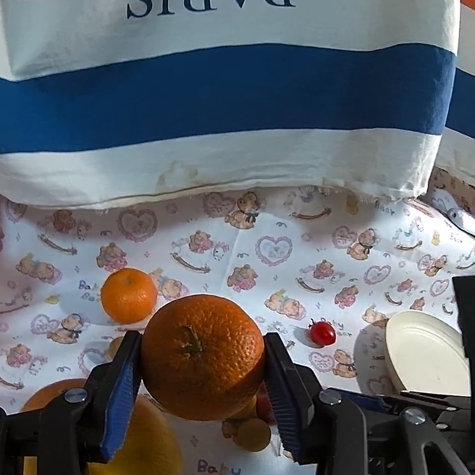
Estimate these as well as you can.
the tangerine at column 201, row 348 width across: 4.6 centimeters
camera-nearest of the striped cloth at column 106, row 69 and the tangerine at column 201, row 348: the tangerine
the tangerine at column 201, row 348 / the bear-print cloth at column 294, row 255 distance: 21.1 centimeters
